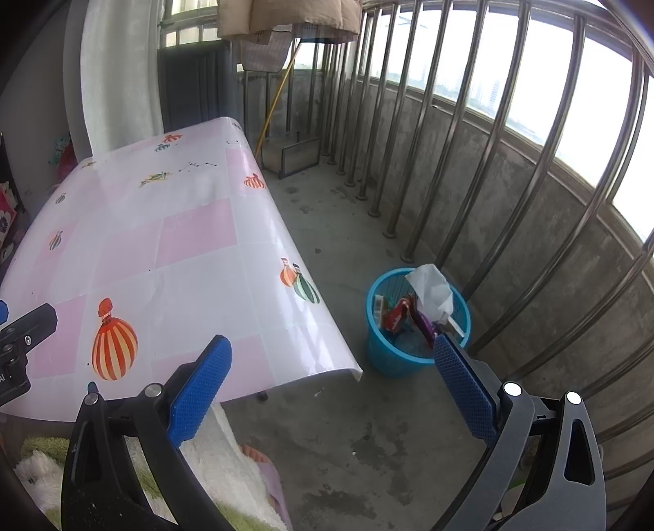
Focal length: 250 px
Looking at point (413, 76) and point (267, 219), what sits nearer the lens is point (267, 219).
From the lens, point (316, 135) is about 155cm away.
Relative to the camera, point (423, 237) sits at a depth of 95cm.
When point (151, 305) and point (320, 133) are compared by distance to the camera, the closer is point (151, 305).
In this image, the depth of point (280, 210) is roughly 104cm.
The vector from point (413, 76) to point (151, 305) has a length of 99cm.
